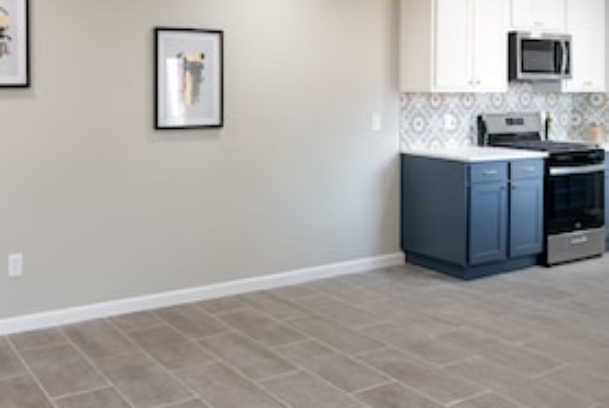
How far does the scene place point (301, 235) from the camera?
5.06m

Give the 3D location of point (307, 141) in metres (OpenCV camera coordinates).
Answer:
(0.00, -0.48, 5.00)

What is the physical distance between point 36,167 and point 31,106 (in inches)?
14.2

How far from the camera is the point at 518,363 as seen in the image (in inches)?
150

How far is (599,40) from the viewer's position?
662 cm

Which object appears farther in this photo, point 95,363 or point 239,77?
point 239,77

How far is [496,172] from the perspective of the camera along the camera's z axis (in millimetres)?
5331

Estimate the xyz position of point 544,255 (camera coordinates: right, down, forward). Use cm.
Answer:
(183, 36, 581)

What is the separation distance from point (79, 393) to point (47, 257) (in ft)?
3.36

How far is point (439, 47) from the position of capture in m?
5.32

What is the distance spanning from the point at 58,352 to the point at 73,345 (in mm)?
112

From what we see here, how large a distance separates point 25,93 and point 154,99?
84 centimetres

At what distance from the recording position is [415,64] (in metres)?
5.39

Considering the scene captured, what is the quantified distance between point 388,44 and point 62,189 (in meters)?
2.90

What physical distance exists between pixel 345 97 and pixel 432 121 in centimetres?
104

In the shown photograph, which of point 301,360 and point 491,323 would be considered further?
point 491,323

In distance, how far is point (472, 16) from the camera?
217 inches

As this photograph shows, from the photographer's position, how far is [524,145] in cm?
631

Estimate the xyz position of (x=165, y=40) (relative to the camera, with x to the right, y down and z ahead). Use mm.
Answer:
(-895, -1050, 4116)

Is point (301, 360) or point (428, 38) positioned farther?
point (428, 38)

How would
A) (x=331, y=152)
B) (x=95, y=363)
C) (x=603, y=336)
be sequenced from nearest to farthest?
(x=95, y=363)
(x=603, y=336)
(x=331, y=152)

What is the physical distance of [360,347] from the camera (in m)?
3.88

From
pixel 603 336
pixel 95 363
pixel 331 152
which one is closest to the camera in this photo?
pixel 95 363
